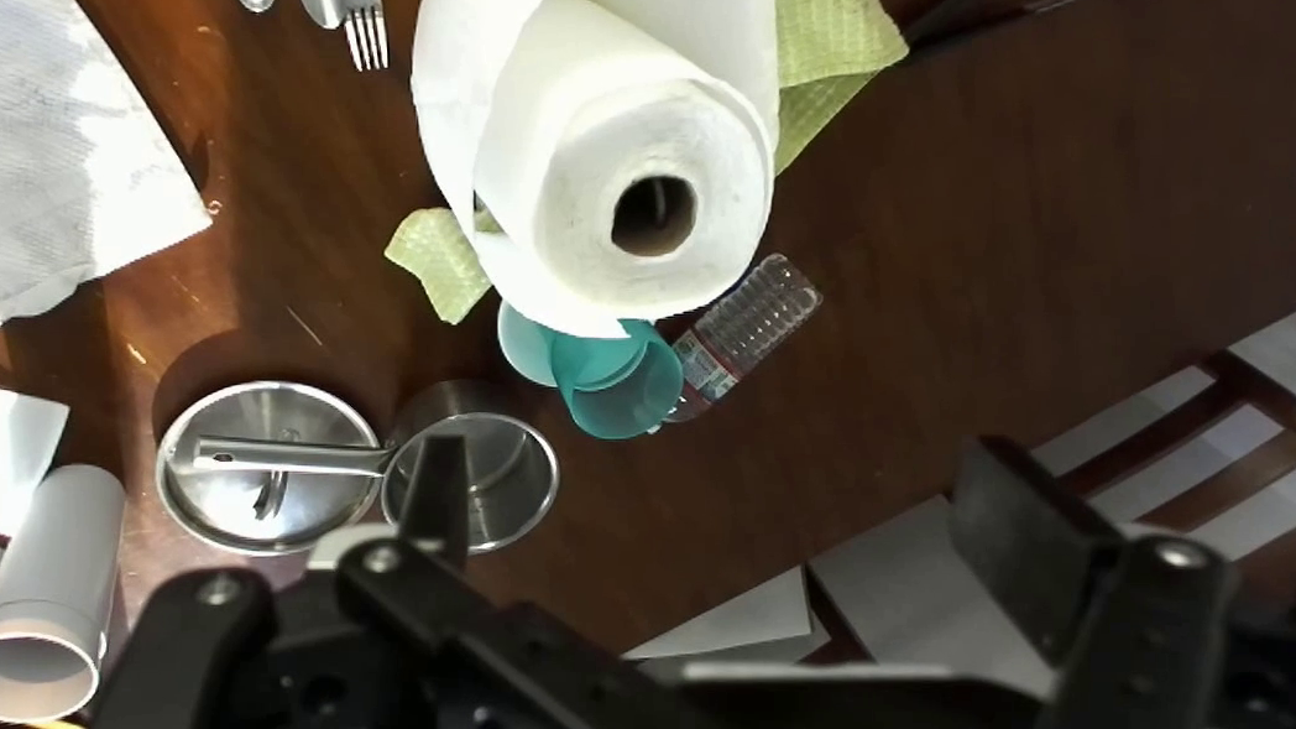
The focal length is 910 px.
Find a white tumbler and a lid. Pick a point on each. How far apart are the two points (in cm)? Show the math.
White tumbler: pixel (22, 672), depth ≈ 64.9 cm
Lid: pixel (254, 511), depth ≈ 80.0 cm
Difference across the image ≈ 14.8 cm
Depth difference = 80.0 − 64.9 = 15.1 cm
Distance = √(difference across the image² + depth difference²) = √(14.8² + 15.1²) = 21.1 cm
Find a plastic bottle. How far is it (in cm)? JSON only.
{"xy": [759, 313], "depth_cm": 79.7}
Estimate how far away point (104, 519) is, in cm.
73.1
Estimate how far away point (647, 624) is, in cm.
104.8
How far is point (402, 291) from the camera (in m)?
0.741
